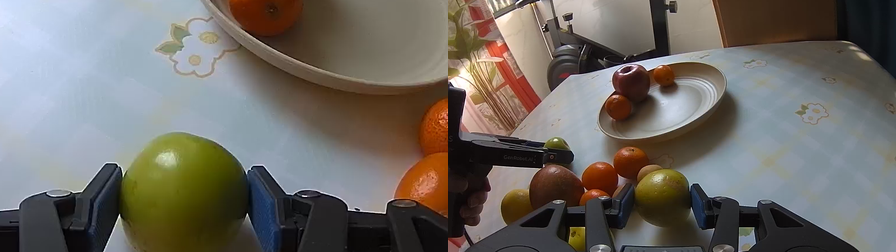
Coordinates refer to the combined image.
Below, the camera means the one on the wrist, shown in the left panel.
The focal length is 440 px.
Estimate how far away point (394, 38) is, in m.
0.235
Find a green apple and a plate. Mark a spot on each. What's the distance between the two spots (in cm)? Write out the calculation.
Green apple: pixel (183, 199), depth: about 12.5 cm
Plate: pixel (425, 50), depth: about 22.8 cm
Gap in the image plane: about 15.0 cm
Depth gap = 22.8 - 12.5 = 10.3 cm
Distance = sqrt(gap in the image plane^2 + depth gap^2) = sqrt(15.0^2 + 10.3^2) = 18.2 cm
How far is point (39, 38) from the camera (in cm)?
23.5
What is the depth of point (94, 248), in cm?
10.1
